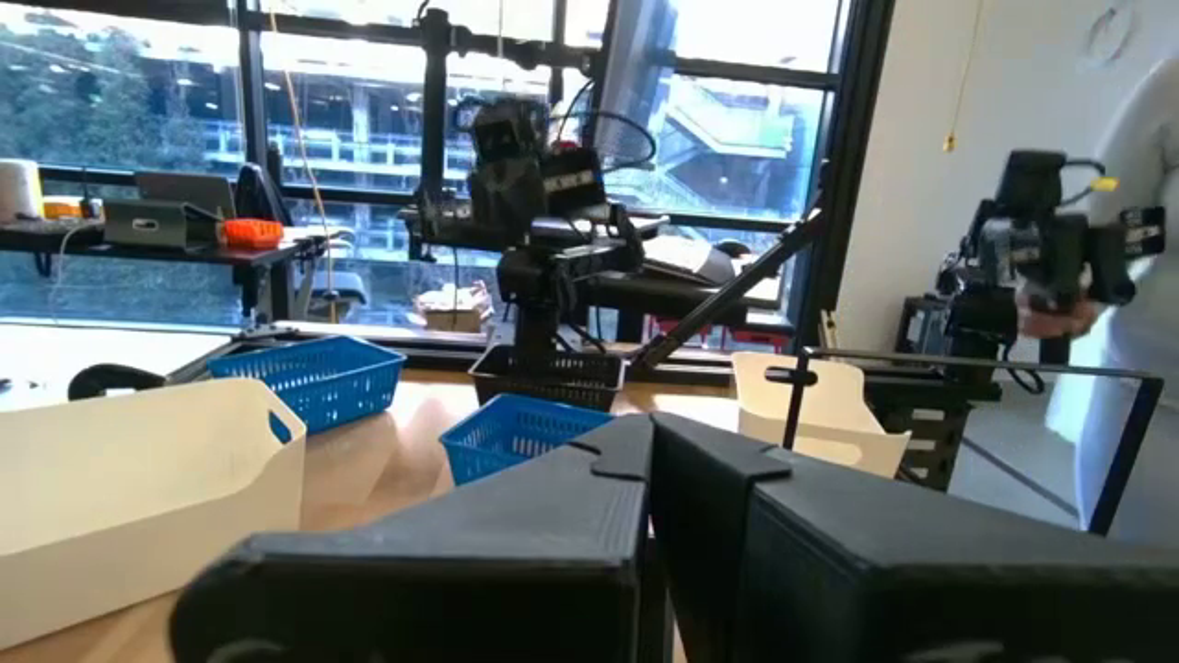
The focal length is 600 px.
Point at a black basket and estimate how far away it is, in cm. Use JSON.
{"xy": [562, 367], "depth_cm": 75.8}
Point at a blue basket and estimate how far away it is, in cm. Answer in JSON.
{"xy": [341, 389], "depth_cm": 59.7}
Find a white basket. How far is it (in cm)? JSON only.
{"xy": [150, 476], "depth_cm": 44.2}
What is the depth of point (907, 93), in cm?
287.2
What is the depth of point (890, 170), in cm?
295.8
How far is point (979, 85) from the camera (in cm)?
279.3
